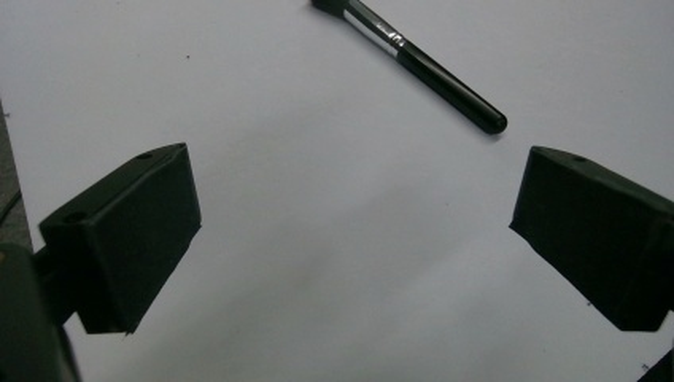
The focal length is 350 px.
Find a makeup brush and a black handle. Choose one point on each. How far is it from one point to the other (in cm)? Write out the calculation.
Makeup brush: at (469, 109), depth ~ 18.6 cm
Black handle: at (490, 120), depth ~ 18.1 cm
Gap across the image ~ 1.1 cm
Depth gap = 18.6 - 18.1 = 0.5 cm
Distance = sqrt(gap across the image**2 + depth gap**2) = sqrt(1.1**2 + 0.5**2) = 1.2 cm
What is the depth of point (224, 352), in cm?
13.0
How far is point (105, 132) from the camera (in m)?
0.169
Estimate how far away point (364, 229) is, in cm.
15.7
